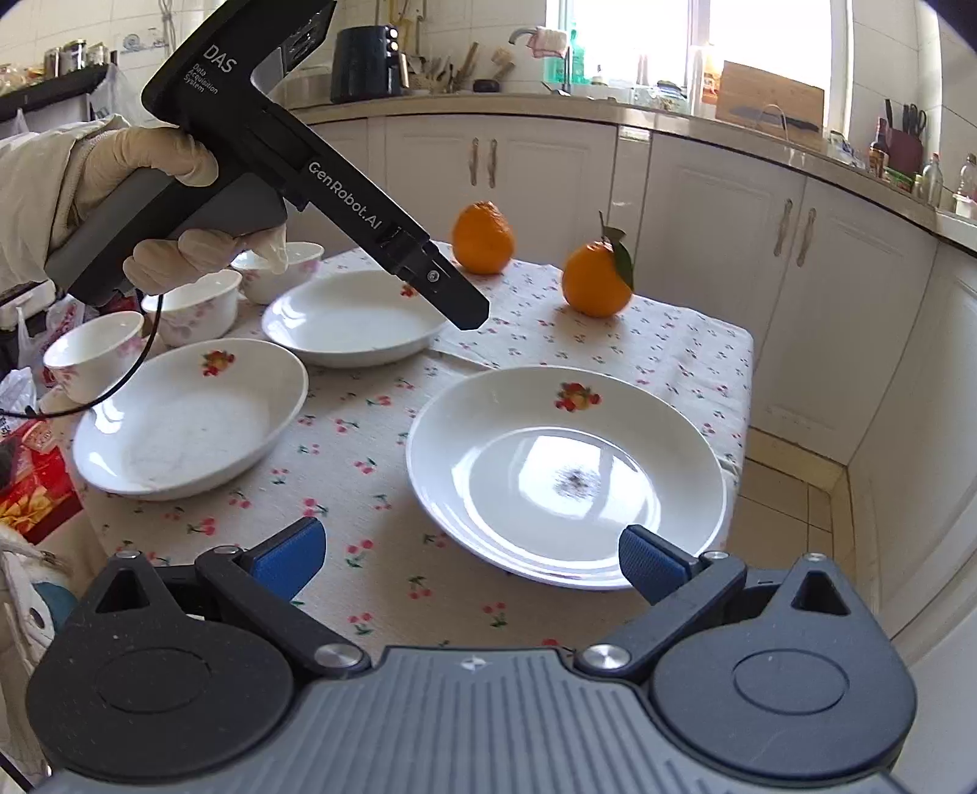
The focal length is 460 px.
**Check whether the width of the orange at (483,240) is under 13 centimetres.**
yes

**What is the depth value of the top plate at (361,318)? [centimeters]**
44.5

